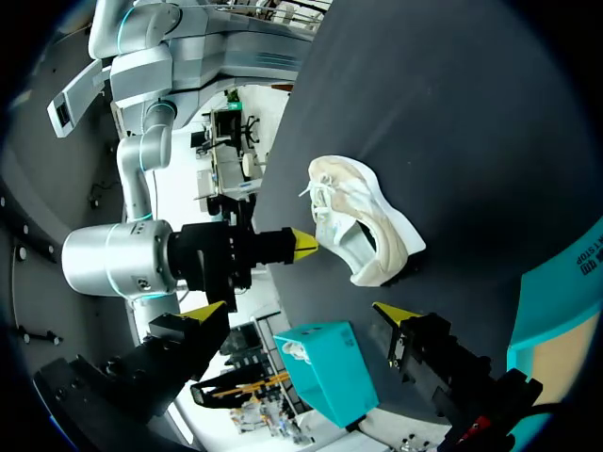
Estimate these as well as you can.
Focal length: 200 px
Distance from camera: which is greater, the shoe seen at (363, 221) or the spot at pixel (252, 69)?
The spot at pixel (252, 69), I'd say.

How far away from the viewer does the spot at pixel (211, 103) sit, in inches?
Roughly 158.4 in.

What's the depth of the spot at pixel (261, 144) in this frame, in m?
Around 3.131 m.

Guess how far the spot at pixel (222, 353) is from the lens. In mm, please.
Around 2226 mm.

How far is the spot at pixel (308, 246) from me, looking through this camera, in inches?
10.4 in, roughly.

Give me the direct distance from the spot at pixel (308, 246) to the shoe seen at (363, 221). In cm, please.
About 8.4 cm apart.

